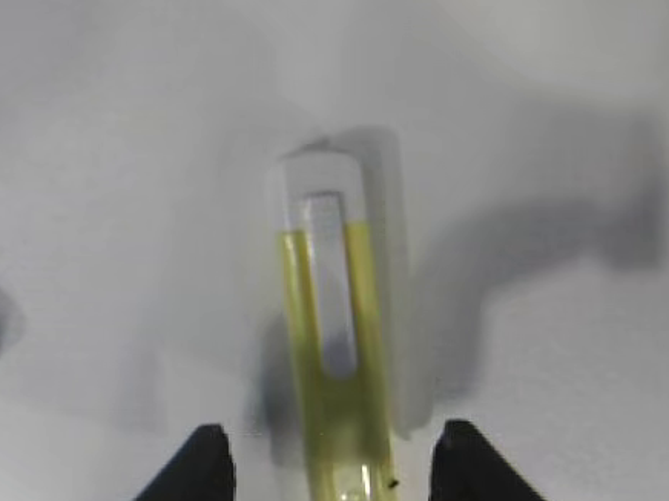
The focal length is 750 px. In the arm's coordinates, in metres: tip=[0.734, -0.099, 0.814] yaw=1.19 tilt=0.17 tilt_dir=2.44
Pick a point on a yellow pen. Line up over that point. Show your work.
Yellow pen: at (344, 455)
Going straight down, the gripper lands at: (322, 410)
Gap right in the image ≈ 0.004 m
Gap up in the image ≈ -0.009 m
Image right, in the arm's axes = (cos(yaw), sin(yaw)) = (cos(1.19), sin(1.19)) = (0.372, 0.928)
Image up, in the arm's axes = (-sin(yaw), cos(yaw)) = (-0.928, 0.372)
Move = gap right * image right + gap up * image up = 0.004 * (0.372, 0.928) + (-0.009) * (-0.928, 0.372) = (0.010, 0.000) m
Target = tip + move = (0.734, -0.099) + (0.010, 0.000) = (0.744, -0.099) m
Distance to move = sqrt(0.010^2 + 0.000^2) = 0.010 m
Lined up to begin with (within 0.02 m)? 0.010 < 0.02, so yes
